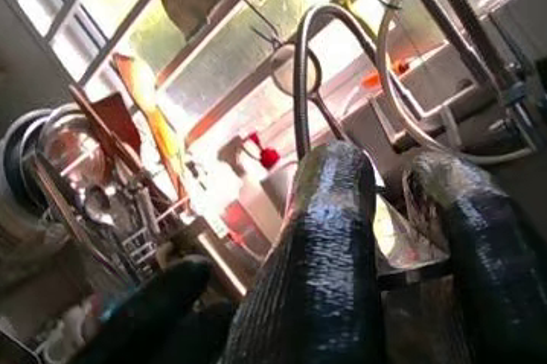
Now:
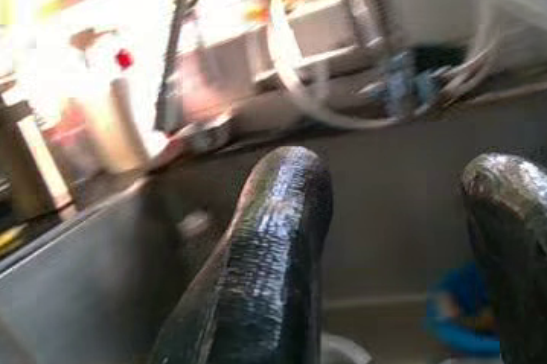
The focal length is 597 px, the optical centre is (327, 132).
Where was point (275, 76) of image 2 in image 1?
[406, 135]
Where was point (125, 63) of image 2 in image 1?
[269, 161]
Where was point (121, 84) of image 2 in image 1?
[271, 181]
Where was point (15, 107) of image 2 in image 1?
[194, 224]
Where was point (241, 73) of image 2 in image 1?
[377, 140]
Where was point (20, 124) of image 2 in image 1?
[201, 238]
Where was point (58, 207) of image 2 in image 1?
hidden
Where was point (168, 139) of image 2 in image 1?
hidden
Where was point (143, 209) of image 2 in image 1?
hidden
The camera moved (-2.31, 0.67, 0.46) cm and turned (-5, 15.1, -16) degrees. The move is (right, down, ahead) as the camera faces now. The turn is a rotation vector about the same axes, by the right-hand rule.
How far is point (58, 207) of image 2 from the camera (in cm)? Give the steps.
Match in image 1: hidden, so can't triangulate
Depth by eye ≈ 76.1 cm
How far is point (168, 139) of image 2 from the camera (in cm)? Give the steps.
Match in image 1: hidden, so can't triangulate
Depth by eye ≈ 80.9 cm
